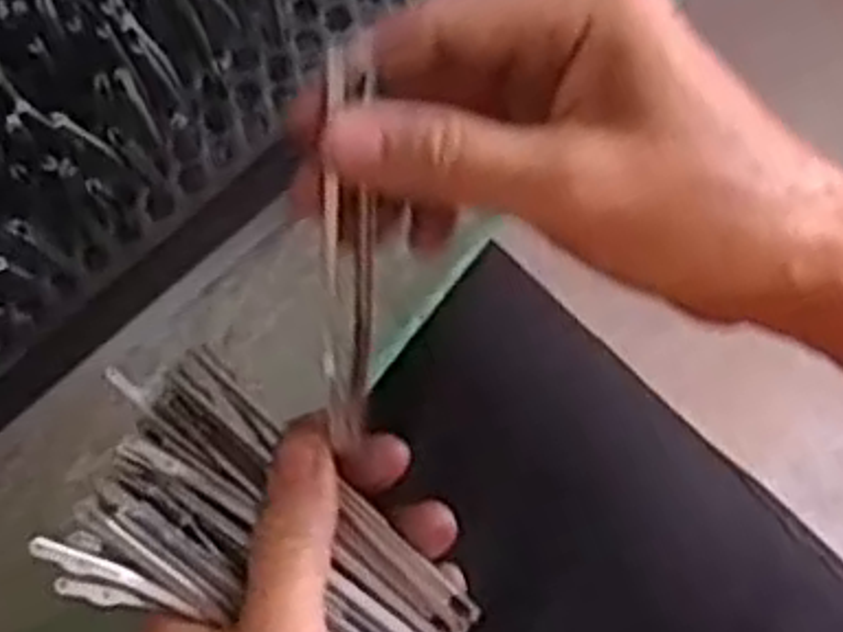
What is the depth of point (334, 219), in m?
0.314
